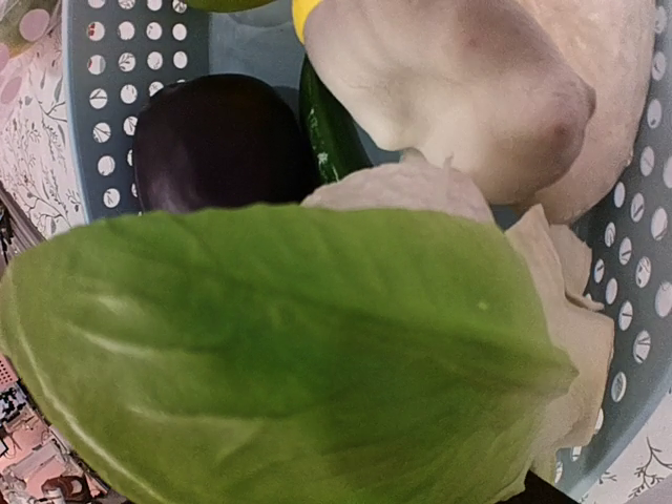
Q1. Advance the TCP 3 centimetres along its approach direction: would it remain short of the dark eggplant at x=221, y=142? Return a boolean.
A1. true

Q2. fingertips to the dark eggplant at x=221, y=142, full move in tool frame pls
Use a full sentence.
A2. The hand-frame displacement from the fingertips to the dark eggplant at x=221, y=142 is 4.0 centimetres left, 7.3 centimetres up and 5.4 centimetres forward.

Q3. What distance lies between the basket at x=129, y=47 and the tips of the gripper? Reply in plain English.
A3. Straight-line range from the fingertips to the basket at x=129, y=47: 17.3 centimetres.

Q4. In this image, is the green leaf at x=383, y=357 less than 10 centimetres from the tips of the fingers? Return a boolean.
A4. true

